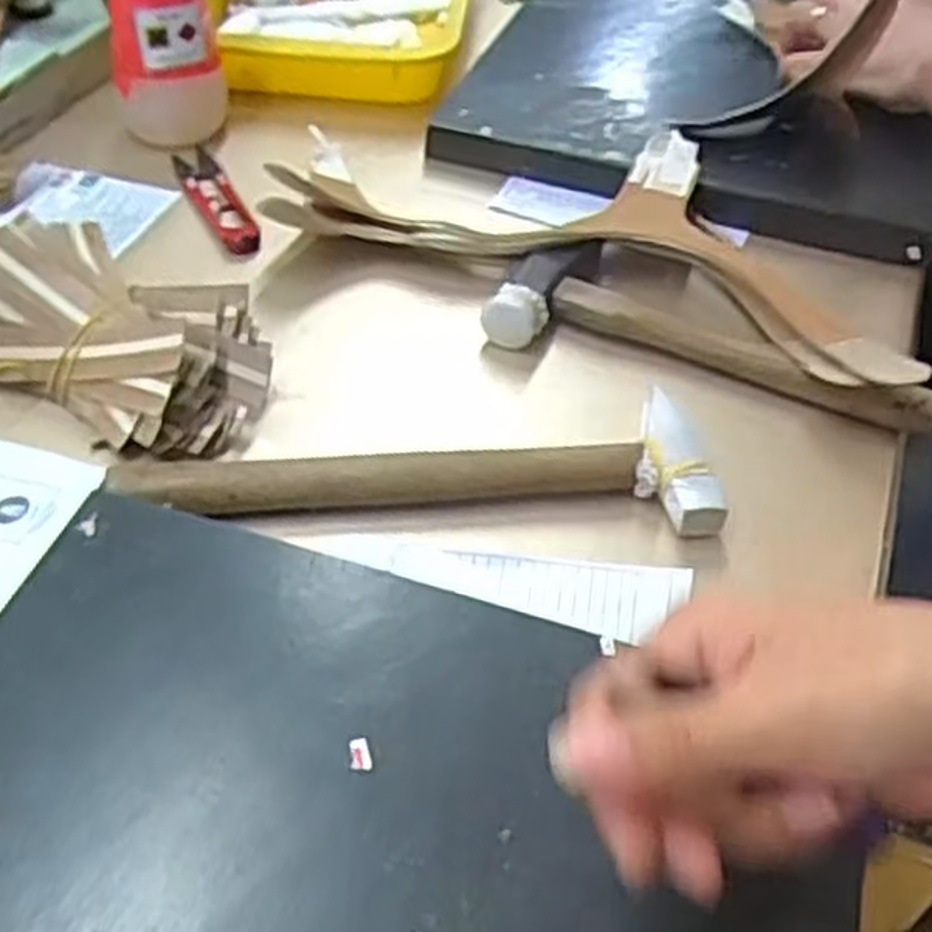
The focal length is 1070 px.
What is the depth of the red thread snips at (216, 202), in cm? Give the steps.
Edge pixels: (183, 152), (251, 258)
Physical span ≈ 7.2 cm
Span in pixels = √((251 − 183)² + (258 − 152)²) = 126 px
Distance = focal length × physical span / span in pixels = 1070 × 7.2 / 126 = 61.1 cm
